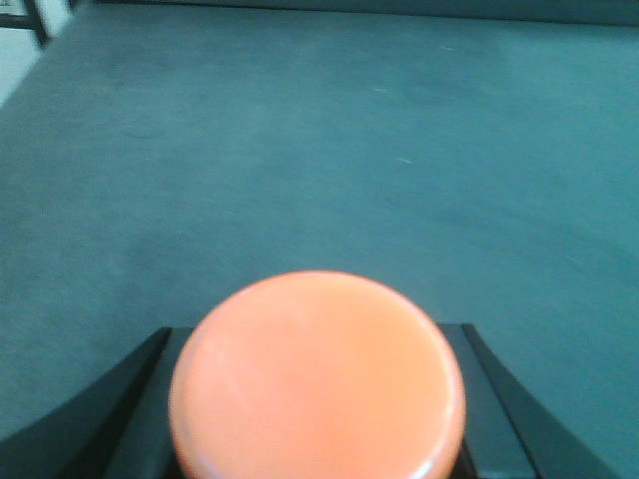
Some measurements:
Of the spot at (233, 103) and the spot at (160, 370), the spot at (160, 370) is higher.
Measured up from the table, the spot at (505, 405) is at 0.236 meters.
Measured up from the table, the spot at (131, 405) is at 0.236 meters.
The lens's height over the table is 0.325 meters.
